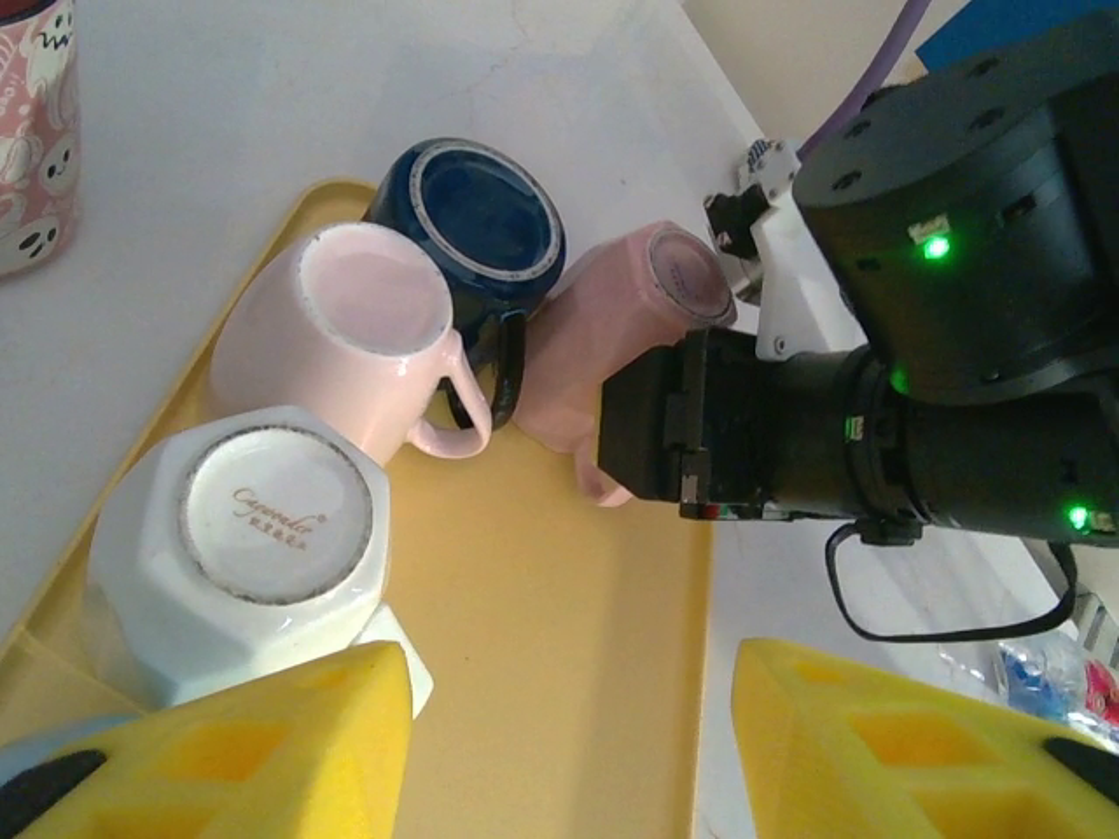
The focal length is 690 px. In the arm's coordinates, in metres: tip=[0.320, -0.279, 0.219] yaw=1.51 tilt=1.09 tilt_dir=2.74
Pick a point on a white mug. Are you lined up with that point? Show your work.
White mug: pixel (238, 551)
Going straight down, the gripper lands at: (275, 771)
Offset right in the picture ≈ -0.037 m
Offset up in the picture ≈ 0.039 m
Picture right, in the arm's axes = (cos(yaw), sin(yaw)) = (cos(1.51), sin(1.51)) = (0.061, 0.998)
Picture up, in the arm's axes = (-sin(yaw), cos(yaw)) = (-0.998, 0.061)
Move = offset right × picture right + offset up × picture up = -0.037 × (0.061, 0.998) + 0.039 × (-0.998, 0.061) = (-0.041, -0.035) m
New position = tip + move = (0.320, -0.279) + (-0.041, -0.035) = (0.279, -0.314) m
Distance to move = √((-0.041)² + (-0.035)²) = 0.054 m
Lined up (within 0.02 m)? 0.054 ≥ 0.02, so no
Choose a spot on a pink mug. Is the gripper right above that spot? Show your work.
Pink mug: pixel (647, 287)
Going straight down, the gripper lands at: (275, 771)
Offset right in the picture ≈ 0.092 m
Offset up in the picture ≈ 0.175 m
Picture right, in the arm's axes = (cos(yaw), sin(yaw)) = (cos(1.51), sin(1.51)) = (0.061, 0.998)
Picture up, in the arm's axes = (-sin(yaw), cos(yaw)) = (-0.998, 0.061)
Move = offset right × picture right + offset up × picture up = 0.092 × (0.061, 0.998) + 0.175 × (-0.998, 0.061) = (-0.169, 0.102) m
New position = tip + move = (0.320, -0.279) + (-0.169, 0.102) = (0.151, -0.177) m
Distance to move = √((-0.169)² + 0.102²) = 0.197 m
Lined up (within 0.02 m)? 0.197 ≥ 0.02, so no
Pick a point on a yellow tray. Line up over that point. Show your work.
Yellow tray: pixel (553, 610)
Going straight down, the gripper lands at: (275, 771)
Offset right in the picture ≈ 0.112 m
Offset up in the picture ≈ 0.071 m
Picture right, in the arm's axes = (cos(yaw), sin(yaw)) = (cos(1.51), sin(1.51)) = (0.061, 0.998)
Picture up, in the arm's axes = (-sin(yaw), cos(yaw)) = (-0.998, 0.061)
Move = offset right × picture right + offset up × picture up = 0.112 × (0.061, 0.998) + 0.071 × (-0.998, 0.061) = (-0.064, 0.116) m
New position = tip + move = (0.320, -0.279) + (-0.064, 0.116) = (0.256, -0.163) m
Distance to move = √((-0.064)² + 0.116²) = 0.132 m
Lined up before the move (within 0.02 m)? 0.132 ≥ 0.02, so no
